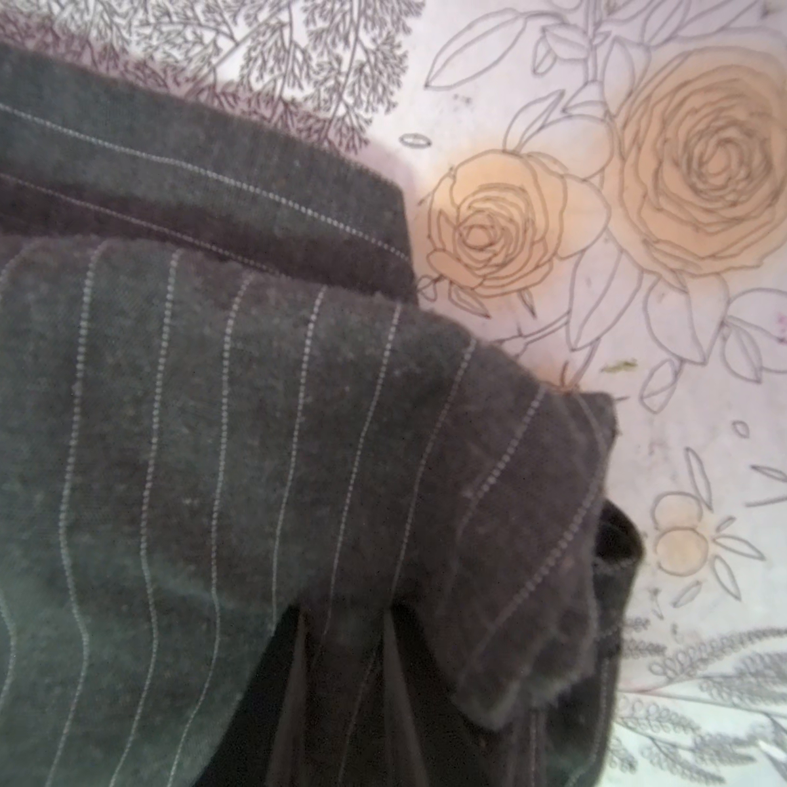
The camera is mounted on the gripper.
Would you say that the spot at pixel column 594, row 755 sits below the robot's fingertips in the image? Yes.
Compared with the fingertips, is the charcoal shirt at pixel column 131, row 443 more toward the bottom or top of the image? Top.
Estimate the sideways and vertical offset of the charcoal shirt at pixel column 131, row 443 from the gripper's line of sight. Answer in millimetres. Left: 36 mm, up: 44 mm.
